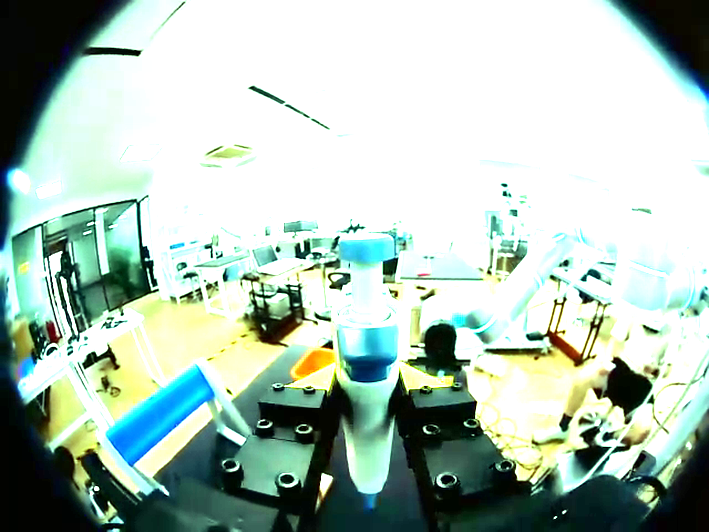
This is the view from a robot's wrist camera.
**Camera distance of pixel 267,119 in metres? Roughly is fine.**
About 2.3 m.

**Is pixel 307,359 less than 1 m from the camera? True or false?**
True.

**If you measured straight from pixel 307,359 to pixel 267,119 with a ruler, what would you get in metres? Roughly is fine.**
About 3.0 m.

